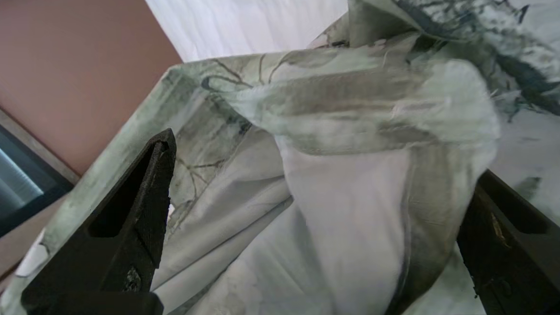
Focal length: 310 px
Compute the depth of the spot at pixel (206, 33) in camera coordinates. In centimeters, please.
56.4
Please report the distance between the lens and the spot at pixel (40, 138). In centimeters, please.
120.7
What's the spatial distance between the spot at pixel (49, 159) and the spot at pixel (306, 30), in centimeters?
134.7
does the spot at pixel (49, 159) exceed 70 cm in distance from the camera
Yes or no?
yes
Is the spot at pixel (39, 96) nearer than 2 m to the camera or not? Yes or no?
yes
